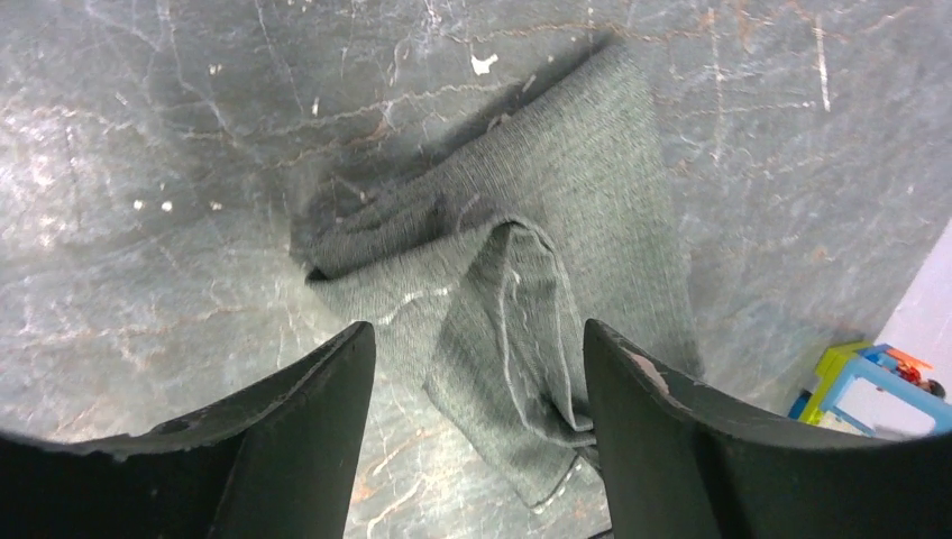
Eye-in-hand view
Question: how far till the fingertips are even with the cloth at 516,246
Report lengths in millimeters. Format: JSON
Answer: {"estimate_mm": 58}

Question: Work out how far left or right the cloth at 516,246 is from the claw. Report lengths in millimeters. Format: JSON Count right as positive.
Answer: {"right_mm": 16}

